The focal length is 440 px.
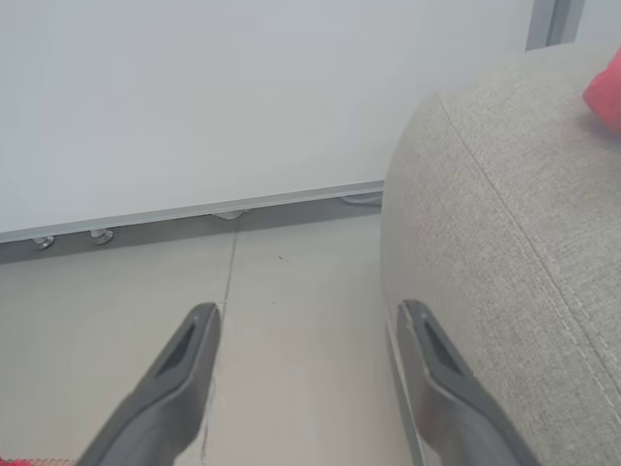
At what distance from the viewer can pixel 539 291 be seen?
0.613ft

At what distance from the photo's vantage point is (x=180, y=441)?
3.07 inches

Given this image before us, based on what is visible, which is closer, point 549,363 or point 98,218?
point 549,363

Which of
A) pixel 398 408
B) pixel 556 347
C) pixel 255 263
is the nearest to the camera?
pixel 556 347

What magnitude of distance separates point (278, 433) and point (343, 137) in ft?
1.373

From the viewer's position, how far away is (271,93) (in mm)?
608

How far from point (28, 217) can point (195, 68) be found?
38.5 centimetres

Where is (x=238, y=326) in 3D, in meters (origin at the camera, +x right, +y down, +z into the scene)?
(-0.098, 0.126, 0.586)

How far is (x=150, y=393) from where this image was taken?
7.7cm

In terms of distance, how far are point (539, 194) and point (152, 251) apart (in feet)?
2.087

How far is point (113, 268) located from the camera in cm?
70.9

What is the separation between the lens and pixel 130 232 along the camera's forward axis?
783 mm

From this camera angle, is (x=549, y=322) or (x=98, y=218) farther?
(x=98, y=218)

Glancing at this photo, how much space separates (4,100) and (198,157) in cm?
26.3

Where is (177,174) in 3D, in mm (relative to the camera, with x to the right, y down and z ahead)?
(-207, -89, 678)

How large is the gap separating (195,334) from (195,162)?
608 mm

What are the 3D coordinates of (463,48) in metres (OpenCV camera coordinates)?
(0.204, -0.247, 0.597)

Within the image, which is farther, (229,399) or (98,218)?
(98,218)

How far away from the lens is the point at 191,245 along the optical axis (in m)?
0.729

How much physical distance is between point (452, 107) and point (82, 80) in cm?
48.3

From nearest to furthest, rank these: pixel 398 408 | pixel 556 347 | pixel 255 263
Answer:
1. pixel 556 347
2. pixel 398 408
3. pixel 255 263

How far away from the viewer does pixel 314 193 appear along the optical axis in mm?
732

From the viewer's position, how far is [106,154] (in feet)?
2.106
